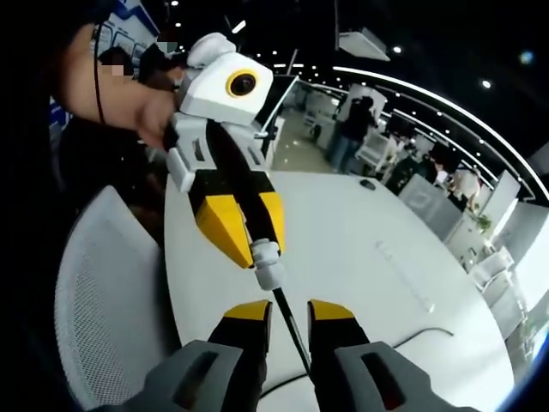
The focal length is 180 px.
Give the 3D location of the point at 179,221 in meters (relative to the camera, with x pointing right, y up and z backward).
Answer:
(-0.245, -0.020, -0.381)

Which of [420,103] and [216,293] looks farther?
[420,103]

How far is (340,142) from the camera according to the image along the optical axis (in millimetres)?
3106

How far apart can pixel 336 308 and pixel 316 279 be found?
0.304 metres

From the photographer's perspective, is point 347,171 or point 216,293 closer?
point 216,293

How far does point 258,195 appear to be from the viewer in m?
0.135

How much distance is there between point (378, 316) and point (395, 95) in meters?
5.872

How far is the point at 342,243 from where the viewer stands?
0.494 metres

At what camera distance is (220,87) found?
113mm

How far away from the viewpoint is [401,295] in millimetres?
386

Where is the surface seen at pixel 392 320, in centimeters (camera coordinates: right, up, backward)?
(25.9, -25.5, -31.8)

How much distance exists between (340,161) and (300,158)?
0.819 m

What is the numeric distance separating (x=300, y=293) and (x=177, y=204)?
37.3 cm

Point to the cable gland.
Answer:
[265,262]

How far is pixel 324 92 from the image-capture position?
4400mm

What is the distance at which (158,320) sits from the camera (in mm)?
208

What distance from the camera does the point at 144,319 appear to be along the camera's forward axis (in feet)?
0.616
